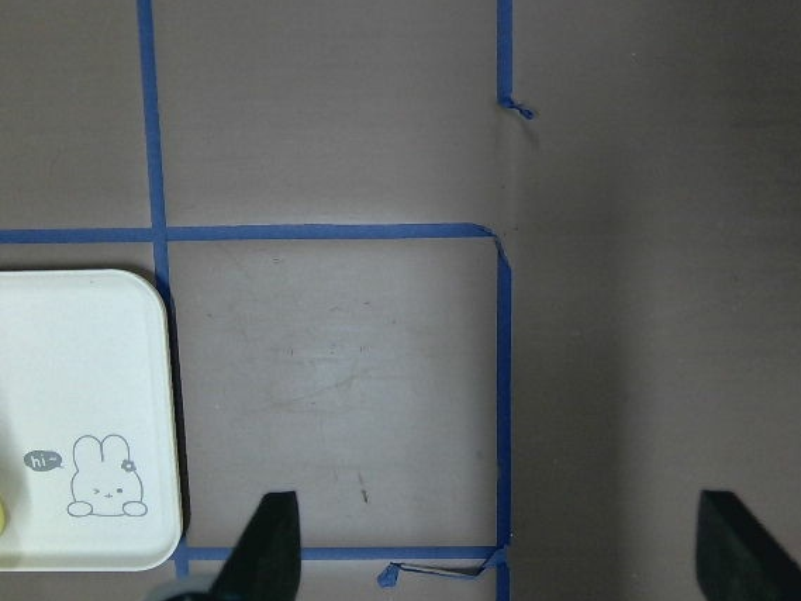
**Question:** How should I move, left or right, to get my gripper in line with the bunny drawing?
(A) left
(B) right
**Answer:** A

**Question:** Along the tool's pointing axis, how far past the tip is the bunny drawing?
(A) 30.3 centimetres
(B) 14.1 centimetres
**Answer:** A

